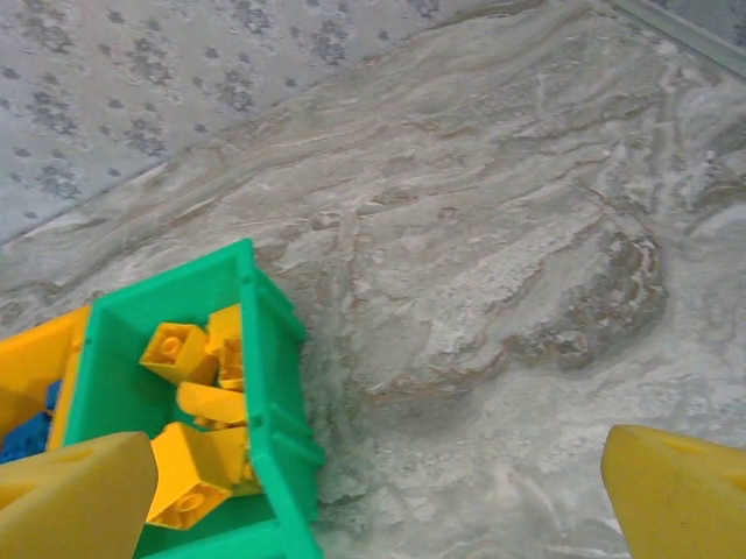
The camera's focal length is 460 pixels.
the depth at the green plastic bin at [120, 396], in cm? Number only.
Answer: 27.9
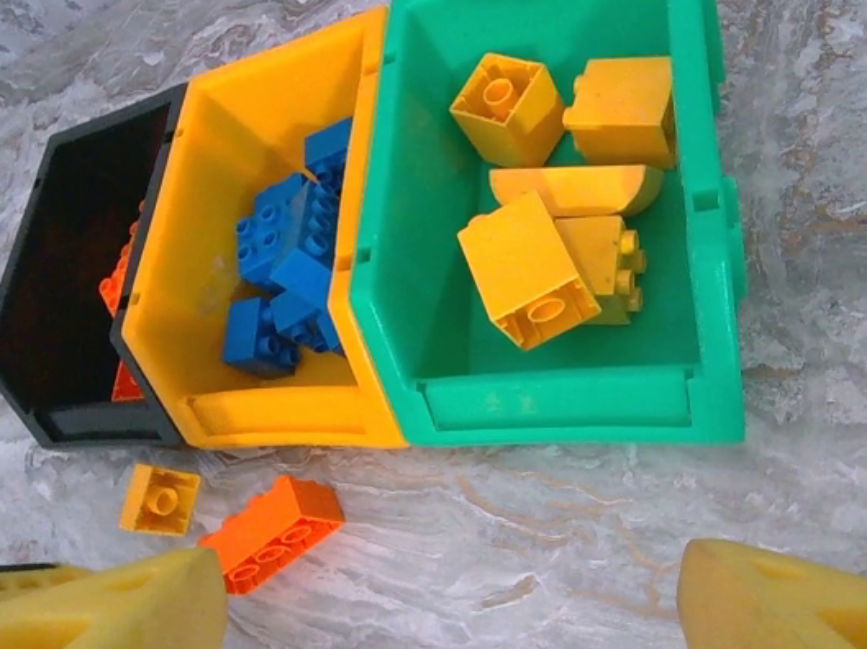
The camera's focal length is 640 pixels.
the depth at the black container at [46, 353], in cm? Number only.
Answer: 35.5
